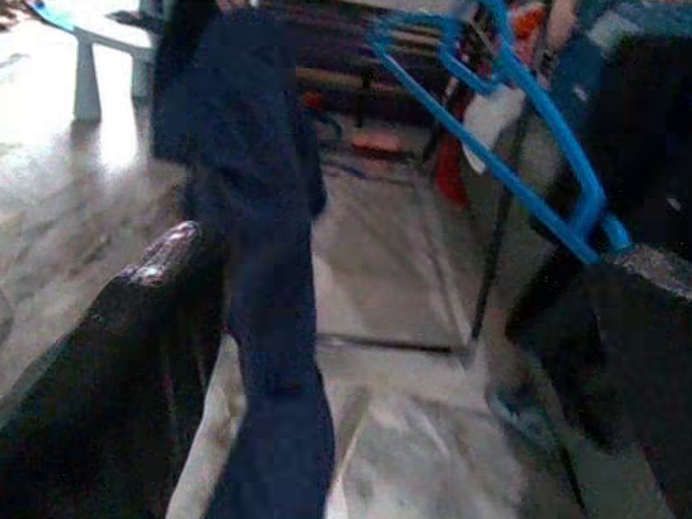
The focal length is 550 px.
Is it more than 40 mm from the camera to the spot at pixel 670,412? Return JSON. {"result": true}
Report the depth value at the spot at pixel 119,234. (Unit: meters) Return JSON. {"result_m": 1.240}
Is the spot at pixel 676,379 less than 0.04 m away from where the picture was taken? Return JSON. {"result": false}
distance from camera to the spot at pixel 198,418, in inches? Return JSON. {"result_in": 3.6}
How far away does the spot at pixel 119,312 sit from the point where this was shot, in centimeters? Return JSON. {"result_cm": 7.0}
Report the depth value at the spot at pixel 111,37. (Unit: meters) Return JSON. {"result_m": 1.354}
